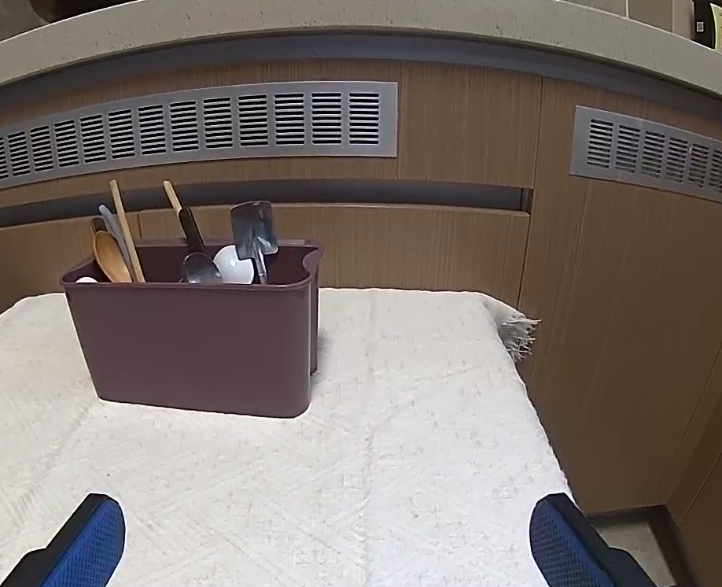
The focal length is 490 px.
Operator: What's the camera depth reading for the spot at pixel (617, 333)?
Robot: 57.6cm
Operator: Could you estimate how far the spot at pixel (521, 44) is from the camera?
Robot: 43.0cm
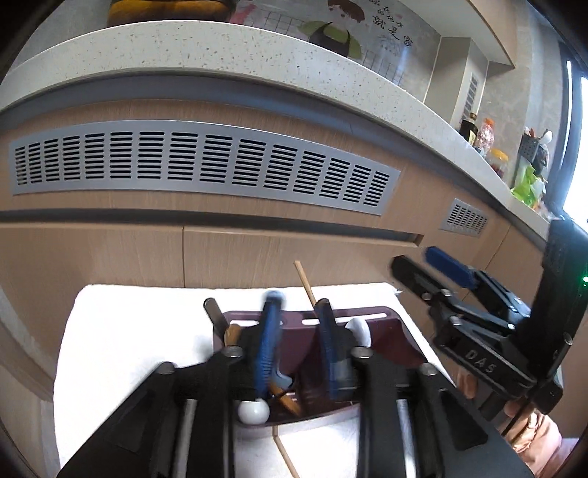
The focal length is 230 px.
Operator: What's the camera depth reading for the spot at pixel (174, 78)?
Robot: 15.2cm
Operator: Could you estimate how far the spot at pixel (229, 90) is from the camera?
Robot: 18.1cm
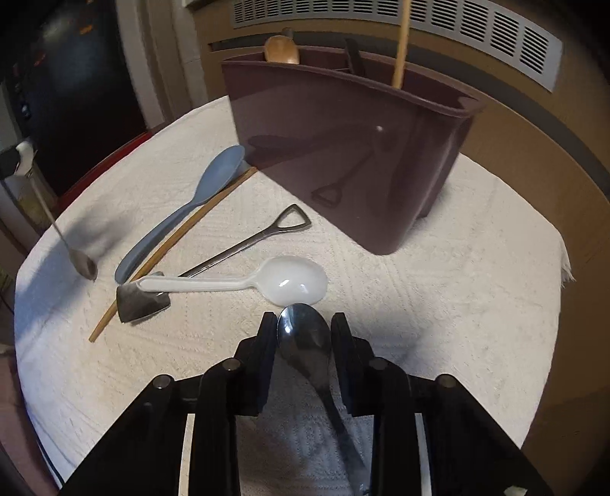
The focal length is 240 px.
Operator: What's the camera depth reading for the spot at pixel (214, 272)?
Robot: 14.7cm
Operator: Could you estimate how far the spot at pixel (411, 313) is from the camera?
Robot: 12.8cm
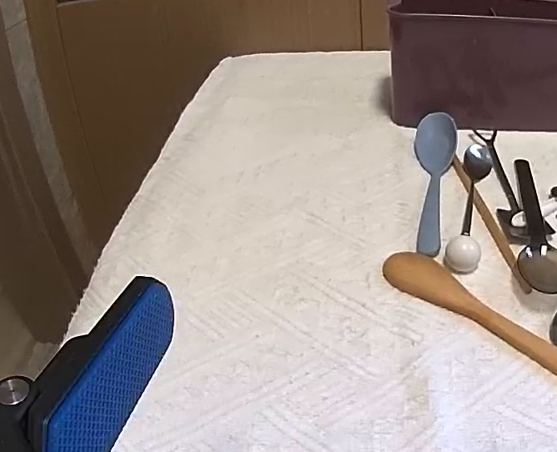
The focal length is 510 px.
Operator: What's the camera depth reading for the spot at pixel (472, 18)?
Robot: 35.9cm
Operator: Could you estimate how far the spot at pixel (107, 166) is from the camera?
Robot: 81.0cm
